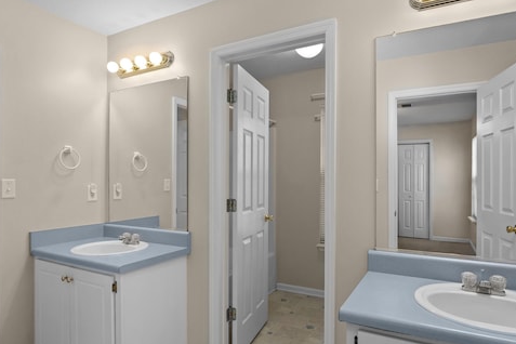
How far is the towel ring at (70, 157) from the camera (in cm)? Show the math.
Edges: (69, 145), (69, 169)
True size ≈ 18.1 cm
Size in pixels = 169 − 145 = 24 px
Focal length ≈ 320 px
Distance from the camera = focal length × true size ÷ size in pixels = 320 × 18.1 ÷ 24 = 241.3 cm
